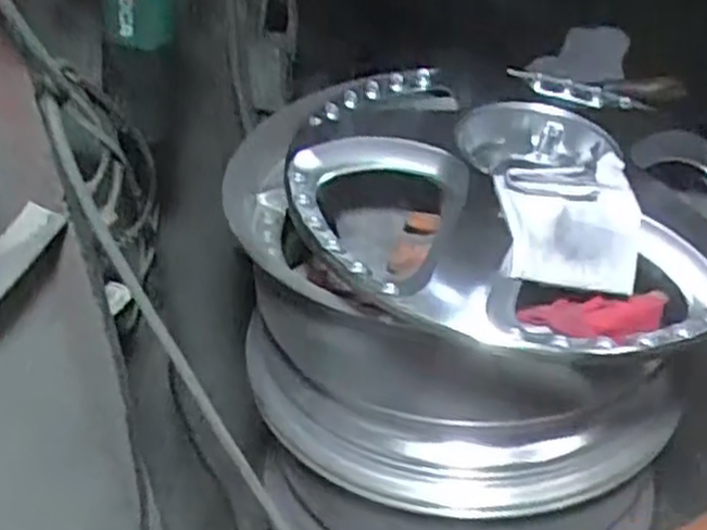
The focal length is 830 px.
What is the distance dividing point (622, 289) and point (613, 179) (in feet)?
0.297

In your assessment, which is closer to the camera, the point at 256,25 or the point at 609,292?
the point at 609,292

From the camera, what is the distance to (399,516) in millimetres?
800

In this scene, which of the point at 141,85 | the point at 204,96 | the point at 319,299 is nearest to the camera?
the point at 319,299

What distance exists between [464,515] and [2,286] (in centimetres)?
45.2

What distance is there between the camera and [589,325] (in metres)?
0.657

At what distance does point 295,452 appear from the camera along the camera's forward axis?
84.9 cm

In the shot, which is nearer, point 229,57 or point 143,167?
point 143,167

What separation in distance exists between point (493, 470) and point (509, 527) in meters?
0.080

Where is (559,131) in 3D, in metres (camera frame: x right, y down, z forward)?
(0.185, -0.119, 0.740)

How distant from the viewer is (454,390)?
709 millimetres

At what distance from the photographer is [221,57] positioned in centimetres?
103.4

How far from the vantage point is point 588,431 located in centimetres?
75.8

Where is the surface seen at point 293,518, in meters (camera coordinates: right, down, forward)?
(-0.067, 0.286, 0.942)

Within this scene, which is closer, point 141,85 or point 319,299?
point 319,299

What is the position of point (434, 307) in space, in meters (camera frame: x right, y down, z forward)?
(0.059, 0.031, 0.600)

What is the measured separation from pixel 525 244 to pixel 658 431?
284mm

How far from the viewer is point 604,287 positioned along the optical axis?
26.29 inches

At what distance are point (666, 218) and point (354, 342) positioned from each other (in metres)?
0.276

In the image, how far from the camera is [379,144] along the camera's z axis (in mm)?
693

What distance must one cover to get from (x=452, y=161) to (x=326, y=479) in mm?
349

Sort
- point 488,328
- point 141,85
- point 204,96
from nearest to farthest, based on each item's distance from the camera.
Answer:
point 488,328 → point 141,85 → point 204,96

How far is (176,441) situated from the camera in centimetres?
107.5
